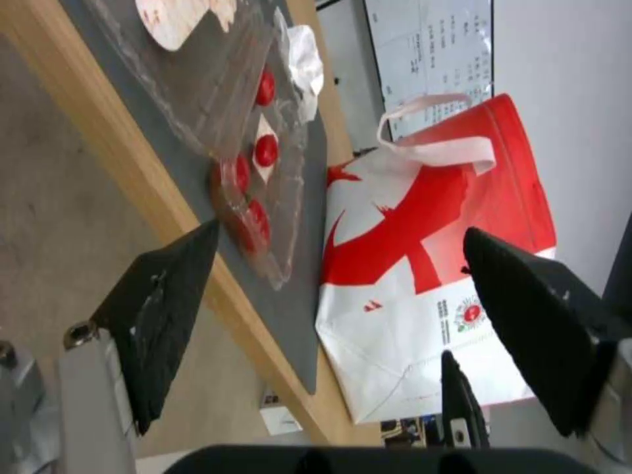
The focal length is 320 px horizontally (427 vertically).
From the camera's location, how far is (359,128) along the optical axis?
369.5cm

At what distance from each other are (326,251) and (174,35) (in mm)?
289

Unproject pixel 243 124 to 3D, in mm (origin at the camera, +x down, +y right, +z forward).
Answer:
(-62, -51, 230)

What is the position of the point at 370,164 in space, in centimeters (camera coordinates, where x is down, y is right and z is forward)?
(-8.8, 8.6, 49.7)

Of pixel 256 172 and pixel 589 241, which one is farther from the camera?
pixel 589 241

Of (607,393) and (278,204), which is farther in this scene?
(278,204)

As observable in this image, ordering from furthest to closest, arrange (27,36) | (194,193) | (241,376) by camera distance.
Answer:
(241,376)
(194,193)
(27,36)

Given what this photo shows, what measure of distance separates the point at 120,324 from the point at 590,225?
14.796 feet

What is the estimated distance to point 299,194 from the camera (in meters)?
0.318

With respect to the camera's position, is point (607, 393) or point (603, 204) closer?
point (607, 393)

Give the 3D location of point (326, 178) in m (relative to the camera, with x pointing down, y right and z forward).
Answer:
(-0.084, 0.021, 0.584)

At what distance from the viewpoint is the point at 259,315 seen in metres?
0.279

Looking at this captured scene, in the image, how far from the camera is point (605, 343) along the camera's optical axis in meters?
0.072

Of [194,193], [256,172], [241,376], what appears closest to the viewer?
[194,193]

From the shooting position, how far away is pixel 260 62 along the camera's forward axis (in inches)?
11.17

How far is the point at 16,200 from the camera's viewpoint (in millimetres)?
792

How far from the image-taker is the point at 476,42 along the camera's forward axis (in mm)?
2670

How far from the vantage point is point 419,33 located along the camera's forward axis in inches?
113.99

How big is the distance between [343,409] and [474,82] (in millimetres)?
3031

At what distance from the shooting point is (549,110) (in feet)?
9.330

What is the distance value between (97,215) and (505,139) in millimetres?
1091

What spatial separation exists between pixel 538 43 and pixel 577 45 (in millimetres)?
290

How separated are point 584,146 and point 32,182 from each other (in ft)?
13.022
